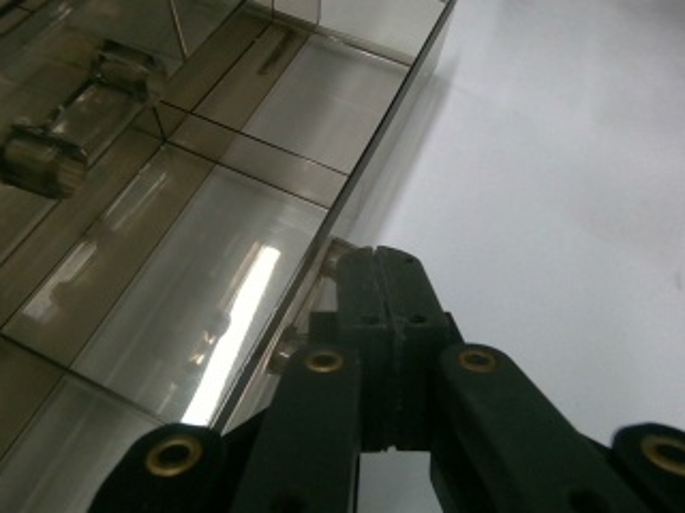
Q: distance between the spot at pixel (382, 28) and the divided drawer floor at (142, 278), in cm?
~13.8 cm.

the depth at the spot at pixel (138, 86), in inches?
~3.4 in.

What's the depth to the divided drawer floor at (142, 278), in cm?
~12.4 cm.

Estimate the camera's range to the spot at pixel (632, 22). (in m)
~0.211 m.

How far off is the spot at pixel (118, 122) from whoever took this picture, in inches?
~3.5 in.

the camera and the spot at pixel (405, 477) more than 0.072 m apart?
Yes.

